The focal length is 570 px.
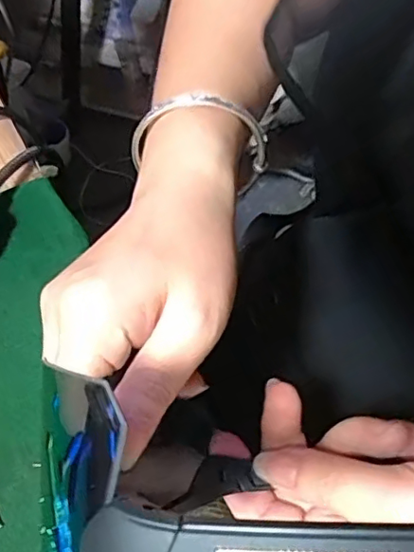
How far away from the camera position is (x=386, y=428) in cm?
21.1

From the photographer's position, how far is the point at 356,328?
35.0cm

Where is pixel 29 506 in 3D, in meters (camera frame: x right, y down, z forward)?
(-0.077, 0.101, 0.227)

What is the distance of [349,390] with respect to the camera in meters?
0.350

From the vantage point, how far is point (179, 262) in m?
0.197

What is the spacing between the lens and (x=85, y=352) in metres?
0.179

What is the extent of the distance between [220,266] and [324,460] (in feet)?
0.264

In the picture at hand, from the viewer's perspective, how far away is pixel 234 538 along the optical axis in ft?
0.258

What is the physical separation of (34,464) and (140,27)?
125.7cm

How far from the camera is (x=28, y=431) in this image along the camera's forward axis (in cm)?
24.4

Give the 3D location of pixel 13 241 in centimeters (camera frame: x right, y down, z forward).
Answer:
(-10.3, -1.7, 29.5)

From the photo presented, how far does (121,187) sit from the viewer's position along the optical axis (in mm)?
1275

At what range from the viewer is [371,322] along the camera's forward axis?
13.24 inches

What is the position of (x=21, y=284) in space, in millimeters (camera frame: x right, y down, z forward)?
(-96, 6, 285)
